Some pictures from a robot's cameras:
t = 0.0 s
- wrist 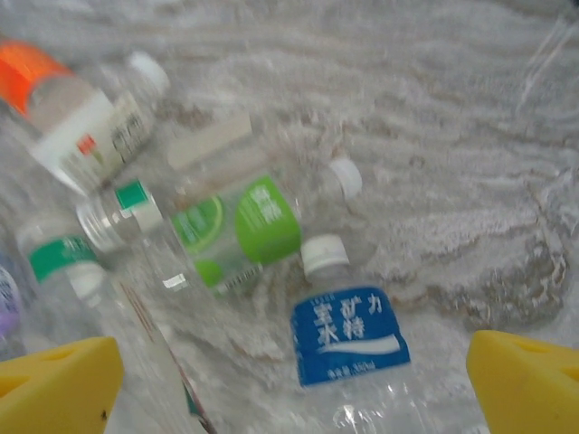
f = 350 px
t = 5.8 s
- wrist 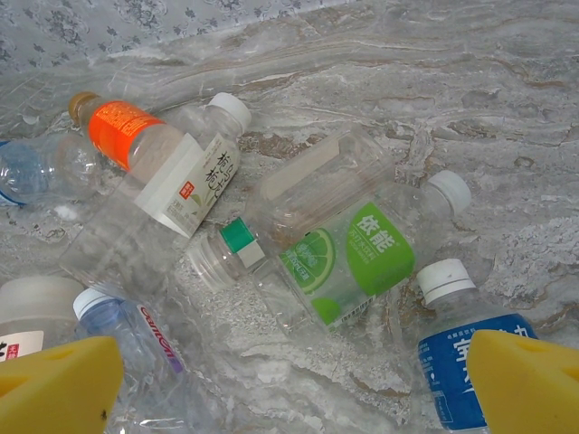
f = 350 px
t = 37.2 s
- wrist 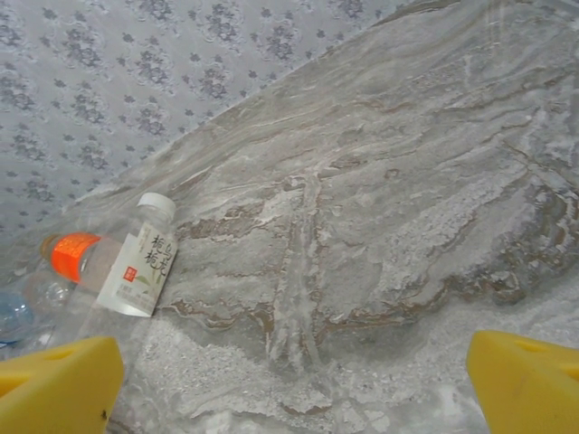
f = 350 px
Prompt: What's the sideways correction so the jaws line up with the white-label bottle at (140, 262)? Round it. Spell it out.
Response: fifteen centimetres left

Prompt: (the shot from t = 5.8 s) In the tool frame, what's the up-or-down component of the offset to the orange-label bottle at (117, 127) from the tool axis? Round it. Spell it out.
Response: one centimetre up

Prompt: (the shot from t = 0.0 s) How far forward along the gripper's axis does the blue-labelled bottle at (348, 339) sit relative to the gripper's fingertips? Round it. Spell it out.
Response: eight centimetres

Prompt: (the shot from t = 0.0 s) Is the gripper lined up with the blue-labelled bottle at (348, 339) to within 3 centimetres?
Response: no

